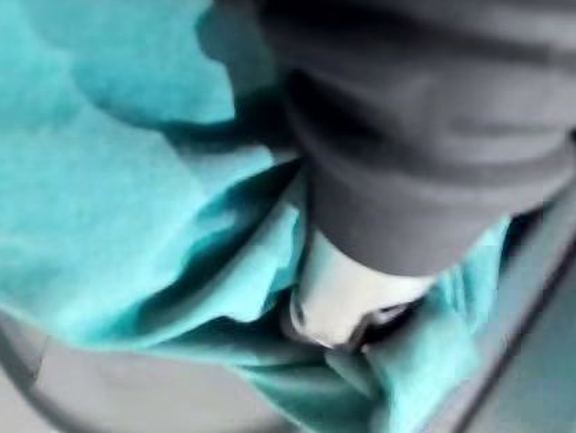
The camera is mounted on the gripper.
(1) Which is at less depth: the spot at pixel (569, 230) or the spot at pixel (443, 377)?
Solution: spot at pixel (443, 377)
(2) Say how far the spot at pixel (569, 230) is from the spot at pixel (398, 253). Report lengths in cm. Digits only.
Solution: 5.2
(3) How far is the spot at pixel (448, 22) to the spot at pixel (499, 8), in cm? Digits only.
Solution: 0.6
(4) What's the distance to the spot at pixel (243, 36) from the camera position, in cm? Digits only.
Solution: 6.5
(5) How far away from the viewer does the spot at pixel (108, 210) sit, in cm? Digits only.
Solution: 5.8
